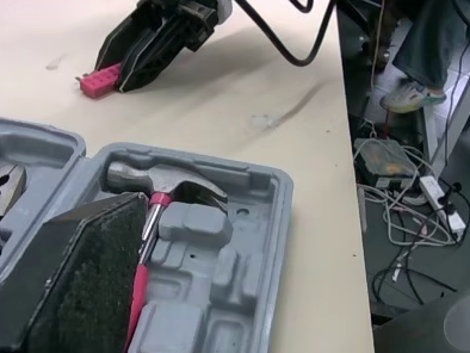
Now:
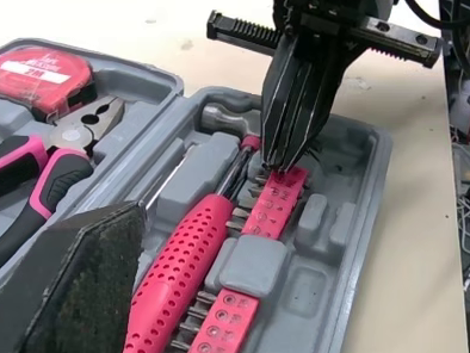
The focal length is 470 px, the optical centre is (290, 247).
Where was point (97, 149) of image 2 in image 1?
[2, 226]
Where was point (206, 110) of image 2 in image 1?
[112, 169]
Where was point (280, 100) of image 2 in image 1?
moved
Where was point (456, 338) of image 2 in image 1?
out of view
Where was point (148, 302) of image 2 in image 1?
out of view
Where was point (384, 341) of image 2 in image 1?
out of view
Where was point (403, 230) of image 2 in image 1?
[314, 269]
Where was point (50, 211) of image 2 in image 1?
out of view
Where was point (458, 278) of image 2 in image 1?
[366, 310]
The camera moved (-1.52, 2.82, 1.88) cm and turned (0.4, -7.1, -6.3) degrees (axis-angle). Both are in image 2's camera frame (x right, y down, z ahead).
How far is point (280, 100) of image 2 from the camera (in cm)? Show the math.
Match in image 1: it moved, so can't triangulate
Depth ~ 22.3 cm
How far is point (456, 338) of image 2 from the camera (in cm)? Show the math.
Match in image 1: out of view, so can't triangulate
Depth ~ 21.1 cm
